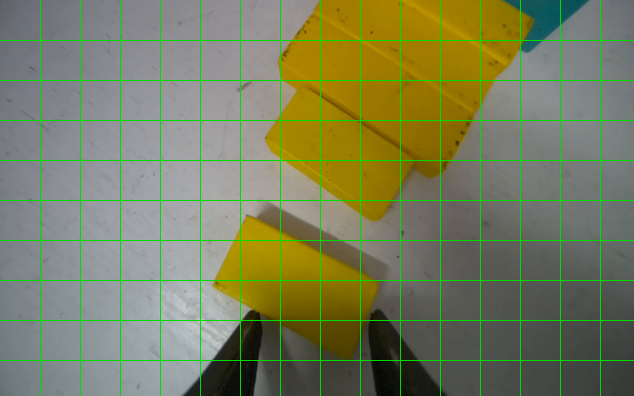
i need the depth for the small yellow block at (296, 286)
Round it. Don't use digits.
four inches
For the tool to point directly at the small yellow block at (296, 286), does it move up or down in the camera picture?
up
